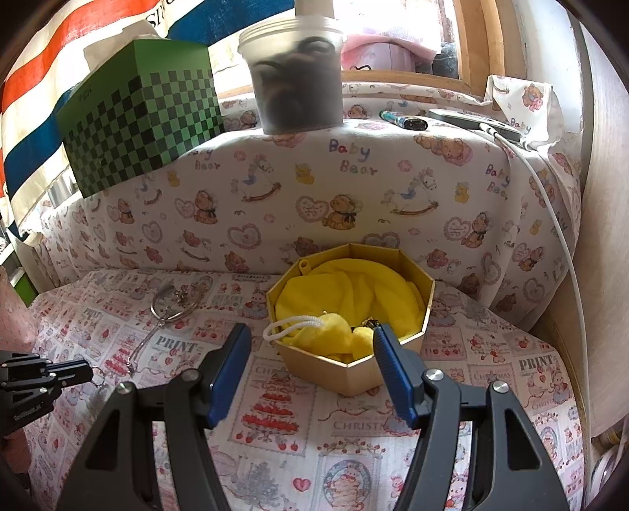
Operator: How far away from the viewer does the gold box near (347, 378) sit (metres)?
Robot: That's 0.127 metres.
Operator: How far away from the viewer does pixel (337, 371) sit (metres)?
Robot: That's 0.126 metres.
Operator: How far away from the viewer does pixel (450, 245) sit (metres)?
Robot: That's 0.200 metres.
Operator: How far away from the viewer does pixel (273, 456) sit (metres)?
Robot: That's 0.115 metres.
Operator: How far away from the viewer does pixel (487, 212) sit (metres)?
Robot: That's 0.172 metres.
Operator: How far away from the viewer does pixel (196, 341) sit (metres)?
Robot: That's 0.194 metres.
